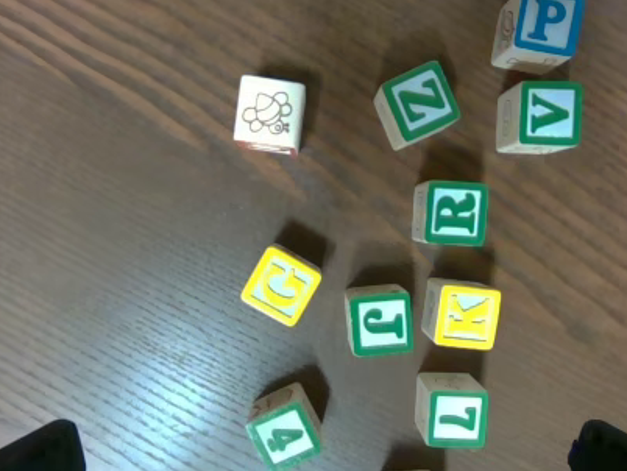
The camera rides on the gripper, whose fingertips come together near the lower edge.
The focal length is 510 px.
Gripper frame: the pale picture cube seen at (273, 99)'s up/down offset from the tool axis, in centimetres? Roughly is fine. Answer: Target offset 4 centimetres up.
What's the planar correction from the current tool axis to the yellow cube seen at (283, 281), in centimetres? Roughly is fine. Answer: Shift 2 centimetres left and 4 centimetres down.
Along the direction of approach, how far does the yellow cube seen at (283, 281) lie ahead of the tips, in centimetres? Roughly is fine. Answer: Roughly 15 centimetres.
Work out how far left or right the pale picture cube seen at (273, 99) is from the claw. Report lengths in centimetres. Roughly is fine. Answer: Around 2 centimetres left.
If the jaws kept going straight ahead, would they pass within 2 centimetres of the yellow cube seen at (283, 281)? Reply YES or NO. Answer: NO
